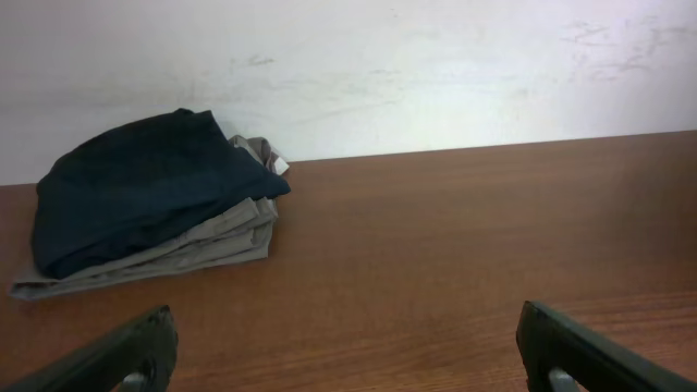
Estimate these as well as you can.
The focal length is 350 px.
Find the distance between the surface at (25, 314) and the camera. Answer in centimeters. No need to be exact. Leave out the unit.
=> 33
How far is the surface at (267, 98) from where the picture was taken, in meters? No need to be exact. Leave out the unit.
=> 0.57
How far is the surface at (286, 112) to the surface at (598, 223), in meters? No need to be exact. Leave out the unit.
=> 0.47
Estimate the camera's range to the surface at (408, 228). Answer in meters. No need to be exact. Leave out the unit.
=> 0.44
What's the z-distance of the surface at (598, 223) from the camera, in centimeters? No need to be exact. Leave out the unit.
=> 44
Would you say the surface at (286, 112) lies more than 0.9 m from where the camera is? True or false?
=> False.
